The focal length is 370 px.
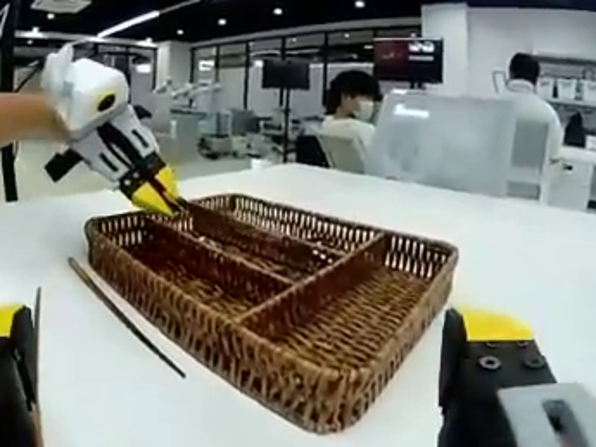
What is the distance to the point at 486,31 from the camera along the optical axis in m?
4.058

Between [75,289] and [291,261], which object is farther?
[291,261]

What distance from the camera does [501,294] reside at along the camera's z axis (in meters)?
0.380

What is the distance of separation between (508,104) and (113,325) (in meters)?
1.027

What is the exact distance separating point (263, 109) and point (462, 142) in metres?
4.736

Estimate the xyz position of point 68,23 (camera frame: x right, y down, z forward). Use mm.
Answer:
(-3545, -3038, 4221)

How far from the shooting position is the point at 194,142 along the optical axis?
15.930 ft

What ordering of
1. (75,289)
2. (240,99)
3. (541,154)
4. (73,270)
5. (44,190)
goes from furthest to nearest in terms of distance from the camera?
(240,99)
(44,190)
(541,154)
(73,270)
(75,289)

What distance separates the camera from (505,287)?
15.56 inches

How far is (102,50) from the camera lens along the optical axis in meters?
4.240

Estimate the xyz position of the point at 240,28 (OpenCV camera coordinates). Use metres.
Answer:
(-0.834, -3.058, 5.109)

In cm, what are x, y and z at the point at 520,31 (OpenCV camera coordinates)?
(312.7, -228.4, 372.8)

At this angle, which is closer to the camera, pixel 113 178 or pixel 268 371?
pixel 268 371

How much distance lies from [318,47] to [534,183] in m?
4.582

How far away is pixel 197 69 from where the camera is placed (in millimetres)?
5058

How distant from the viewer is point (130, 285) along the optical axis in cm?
31.7

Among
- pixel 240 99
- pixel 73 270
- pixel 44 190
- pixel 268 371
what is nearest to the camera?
pixel 268 371

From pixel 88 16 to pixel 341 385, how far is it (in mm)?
6055

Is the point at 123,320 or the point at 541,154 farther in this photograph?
the point at 541,154

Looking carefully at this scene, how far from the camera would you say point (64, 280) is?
339 millimetres

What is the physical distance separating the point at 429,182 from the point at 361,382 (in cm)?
89.8

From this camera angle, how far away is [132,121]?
34.4cm

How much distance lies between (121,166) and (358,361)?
0.289 m
